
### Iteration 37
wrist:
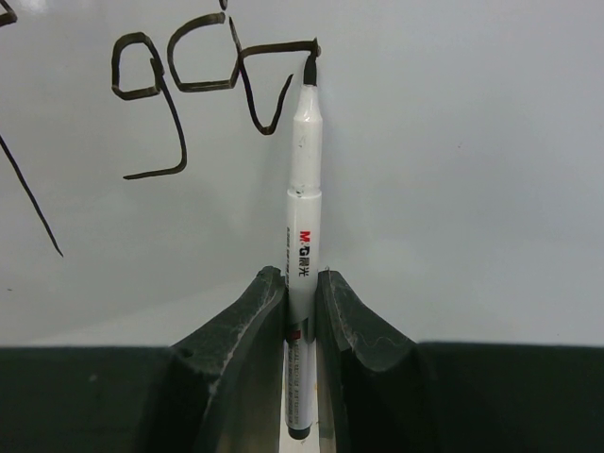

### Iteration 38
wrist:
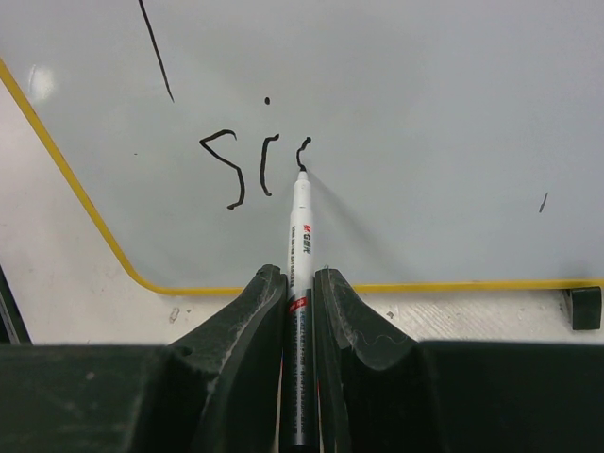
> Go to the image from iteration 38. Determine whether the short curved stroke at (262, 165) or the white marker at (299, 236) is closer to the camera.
the white marker
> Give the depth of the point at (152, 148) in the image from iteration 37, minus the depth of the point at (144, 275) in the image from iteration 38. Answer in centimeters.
-14.7 centimetres
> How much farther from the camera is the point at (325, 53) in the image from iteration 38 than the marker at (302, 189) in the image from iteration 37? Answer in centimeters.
4.9 centimetres
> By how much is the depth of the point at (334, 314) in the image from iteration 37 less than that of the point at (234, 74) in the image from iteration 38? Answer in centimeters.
8.2 centimetres
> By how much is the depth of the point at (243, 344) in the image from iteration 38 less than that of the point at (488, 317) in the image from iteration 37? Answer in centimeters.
11.6 centimetres
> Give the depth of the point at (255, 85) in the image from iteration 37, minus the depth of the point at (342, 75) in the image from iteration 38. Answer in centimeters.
-5.9 centimetres
